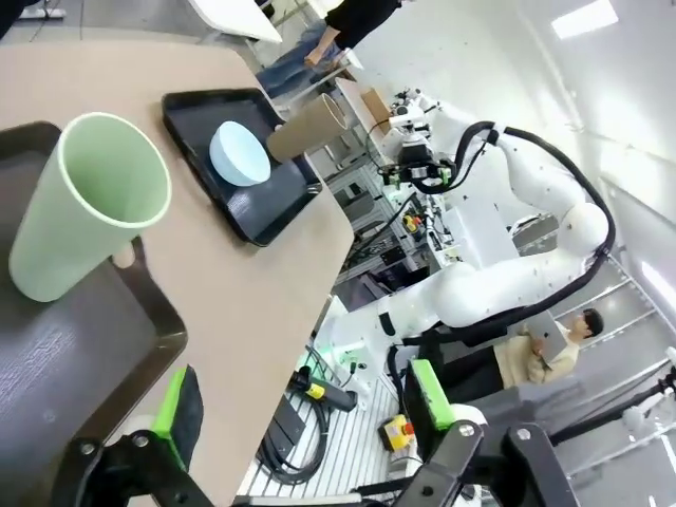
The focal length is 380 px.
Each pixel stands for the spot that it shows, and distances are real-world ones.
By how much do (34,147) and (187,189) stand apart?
0.24 meters

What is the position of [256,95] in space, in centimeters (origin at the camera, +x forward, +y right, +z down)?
(82.4, -17.1, -38.6)

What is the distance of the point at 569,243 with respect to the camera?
0.73 metres

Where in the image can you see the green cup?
(90,207)

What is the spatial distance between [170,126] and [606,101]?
3.25m

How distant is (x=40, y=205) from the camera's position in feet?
0.62

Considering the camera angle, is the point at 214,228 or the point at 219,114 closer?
the point at 214,228

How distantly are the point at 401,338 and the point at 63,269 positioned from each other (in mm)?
781

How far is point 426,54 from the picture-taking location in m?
3.98

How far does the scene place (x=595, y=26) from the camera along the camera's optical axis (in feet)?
6.07

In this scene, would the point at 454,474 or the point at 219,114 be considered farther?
the point at 219,114

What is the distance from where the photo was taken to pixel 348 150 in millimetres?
3694

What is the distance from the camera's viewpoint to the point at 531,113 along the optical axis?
389.5cm

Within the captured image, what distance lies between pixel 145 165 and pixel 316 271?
1.694 feet

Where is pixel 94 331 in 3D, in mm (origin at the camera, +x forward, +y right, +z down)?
(310, -221, 65)

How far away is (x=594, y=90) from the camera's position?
7.986ft

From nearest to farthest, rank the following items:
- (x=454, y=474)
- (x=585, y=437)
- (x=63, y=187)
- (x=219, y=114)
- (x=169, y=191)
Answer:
(x=454, y=474)
(x=63, y=187)
(x=169, y=191)
(x=219, y=114)
(x=585, y=437)

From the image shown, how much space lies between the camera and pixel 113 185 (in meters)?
0.26
